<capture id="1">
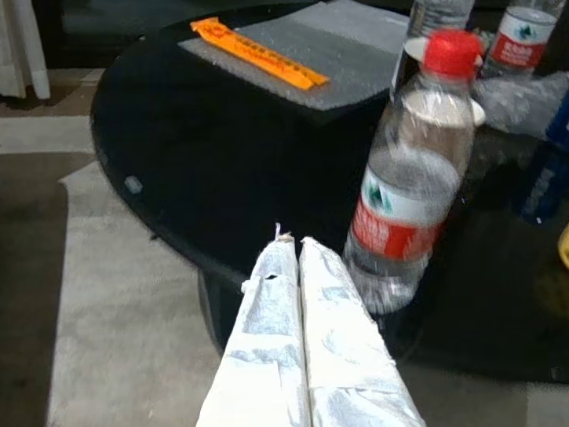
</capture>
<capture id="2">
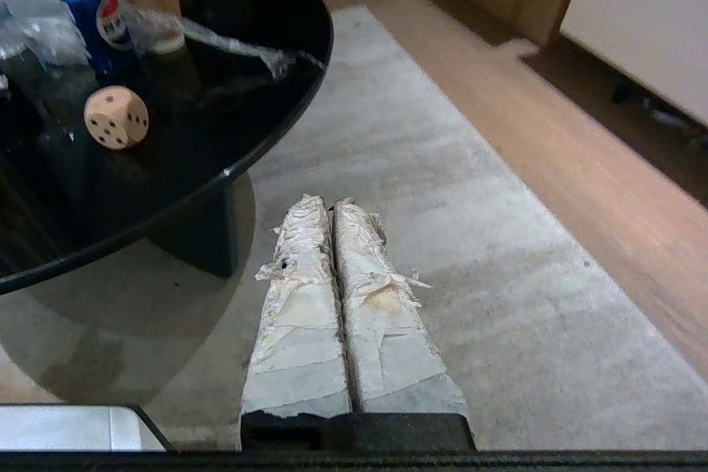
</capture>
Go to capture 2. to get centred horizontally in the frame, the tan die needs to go right.
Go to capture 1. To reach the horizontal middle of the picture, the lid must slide left.
